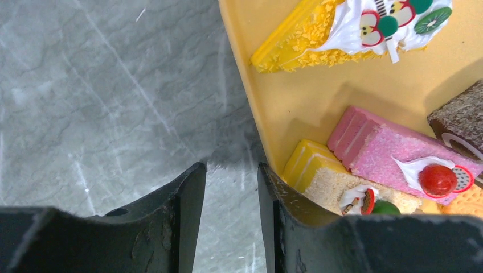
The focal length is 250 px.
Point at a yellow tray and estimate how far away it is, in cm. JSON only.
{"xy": [299, 99], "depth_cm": 13.5}
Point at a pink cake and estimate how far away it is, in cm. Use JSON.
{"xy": [368, 139], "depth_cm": 11.5}
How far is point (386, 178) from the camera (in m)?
0.12
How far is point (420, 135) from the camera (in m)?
0.13
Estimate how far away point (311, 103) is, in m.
0.14
